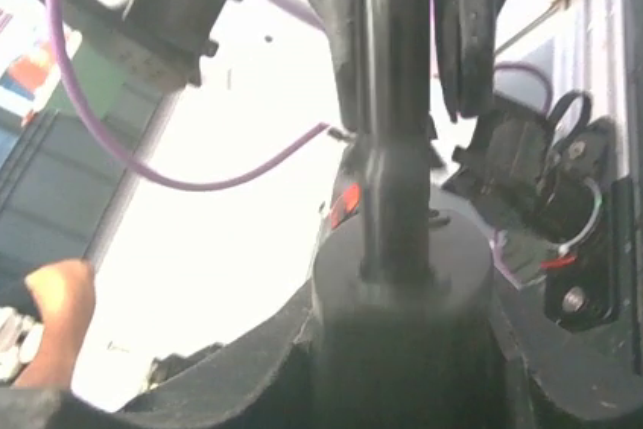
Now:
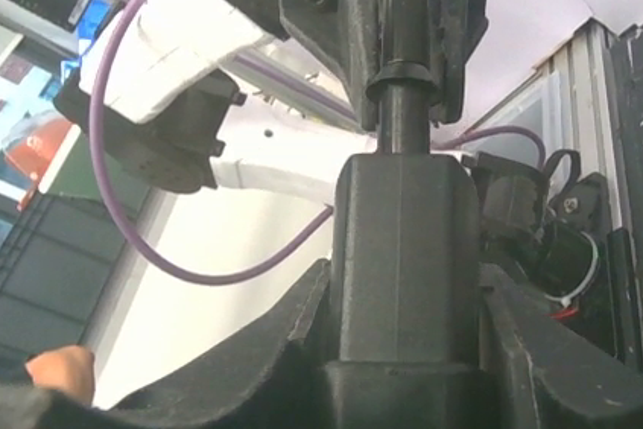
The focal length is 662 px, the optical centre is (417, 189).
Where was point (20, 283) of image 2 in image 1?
[25, 197]
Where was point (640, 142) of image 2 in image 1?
out of view
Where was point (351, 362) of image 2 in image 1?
moved
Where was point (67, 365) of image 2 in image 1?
[68, 280]
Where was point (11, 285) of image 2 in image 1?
[16, 198]
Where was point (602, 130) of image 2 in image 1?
[615, 73]
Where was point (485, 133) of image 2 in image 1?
[494, 69]
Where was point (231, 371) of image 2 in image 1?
on the gripper
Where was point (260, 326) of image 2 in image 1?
on the gripper
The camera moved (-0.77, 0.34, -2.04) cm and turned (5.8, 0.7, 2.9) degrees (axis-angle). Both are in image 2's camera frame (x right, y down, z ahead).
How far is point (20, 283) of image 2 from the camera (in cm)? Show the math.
Same point in image 1: (25, 197)
Lens distortion: small
Without the rotation = (25, 197) rotated by (-5.8, -0.7, -2.9) degrees = (13, 285)
Shift in x = 13 - 20 = -7 px, too small to triangulate
Depth: about 207.3 cm
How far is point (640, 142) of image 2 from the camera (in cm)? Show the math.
Same point in image 1: out of view, so can't triangulate
Depth: about 60.2 cm
